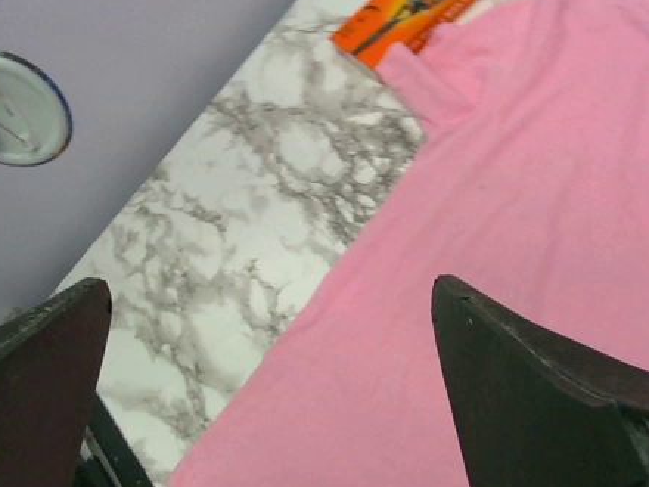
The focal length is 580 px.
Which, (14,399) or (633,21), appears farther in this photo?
(633,21)

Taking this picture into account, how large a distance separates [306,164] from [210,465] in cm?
31.8

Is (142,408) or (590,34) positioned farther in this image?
(142,408)

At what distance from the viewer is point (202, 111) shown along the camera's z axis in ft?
2.659

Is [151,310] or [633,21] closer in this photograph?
[633,21]

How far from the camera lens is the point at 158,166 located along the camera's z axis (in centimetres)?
76.7

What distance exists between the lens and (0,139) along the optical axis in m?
0.185

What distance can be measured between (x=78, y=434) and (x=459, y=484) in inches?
13.86

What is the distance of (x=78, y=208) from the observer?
2.485 feet

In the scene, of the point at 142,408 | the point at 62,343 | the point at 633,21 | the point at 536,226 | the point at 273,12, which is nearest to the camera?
the point at 62,343

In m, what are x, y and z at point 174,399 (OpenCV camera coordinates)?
(-0.149, 0.154, 0.574)

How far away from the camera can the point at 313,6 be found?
762 millimetres

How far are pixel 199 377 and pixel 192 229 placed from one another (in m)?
0.182

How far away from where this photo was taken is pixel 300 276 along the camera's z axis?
0.570 meters

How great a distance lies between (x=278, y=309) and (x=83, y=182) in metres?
0.357

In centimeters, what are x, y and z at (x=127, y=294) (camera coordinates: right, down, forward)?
(-23.3, 6.0, 67.6)

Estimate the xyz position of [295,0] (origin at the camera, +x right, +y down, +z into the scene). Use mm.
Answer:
(-42, -357, 834)

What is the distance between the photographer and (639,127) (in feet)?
1.568

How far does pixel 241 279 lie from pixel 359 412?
0.645 feet

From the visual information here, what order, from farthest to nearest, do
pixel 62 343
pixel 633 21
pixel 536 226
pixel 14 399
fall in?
pixel 633 21, pixel 536 226, pixel 62 343, pixel 14 399

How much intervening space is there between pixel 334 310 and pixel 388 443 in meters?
0.127

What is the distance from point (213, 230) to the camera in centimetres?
65.7

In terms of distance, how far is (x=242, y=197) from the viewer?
2.162 feet
